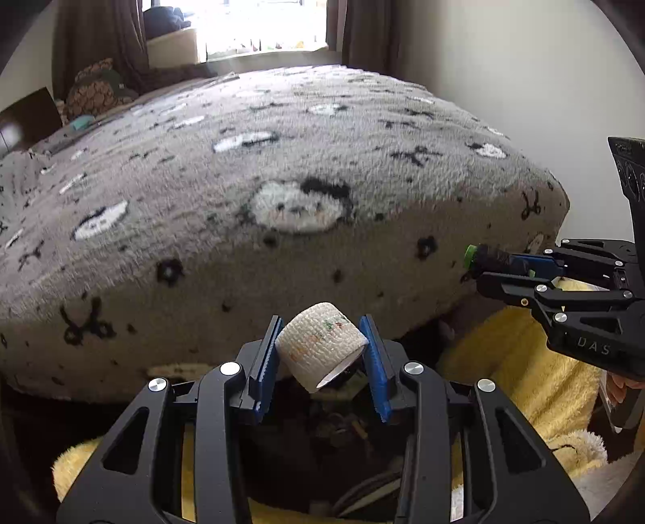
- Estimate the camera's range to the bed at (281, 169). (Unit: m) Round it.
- Close to 0.25 m.
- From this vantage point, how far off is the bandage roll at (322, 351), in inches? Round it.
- Estimated at 4 in.
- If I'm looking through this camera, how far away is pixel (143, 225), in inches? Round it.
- It's 8 in away.
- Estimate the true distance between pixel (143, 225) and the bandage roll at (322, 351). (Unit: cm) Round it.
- They're about 23 cm apart.
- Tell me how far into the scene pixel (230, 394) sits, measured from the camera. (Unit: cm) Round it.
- Roughly 6 cm.
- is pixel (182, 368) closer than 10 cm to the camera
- no
